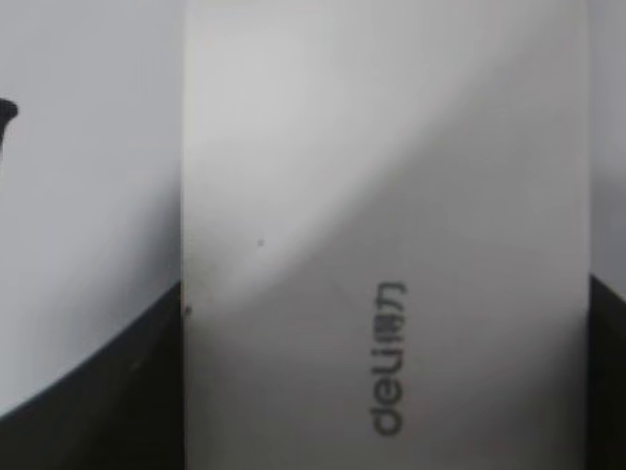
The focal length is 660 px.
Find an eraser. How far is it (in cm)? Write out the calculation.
Location: (383, 231)
Opposite edges: (182, 224), (588, 224)
Apparent size = 588 - 182 = 406 px
Real size: about 6.1 cm
Distance from the camera = focal length * real size / apparent size = 660 * 6.1 / 406 = 9.9 cm
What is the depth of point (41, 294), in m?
0.14
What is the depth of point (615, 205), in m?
0.14
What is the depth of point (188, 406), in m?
0.10
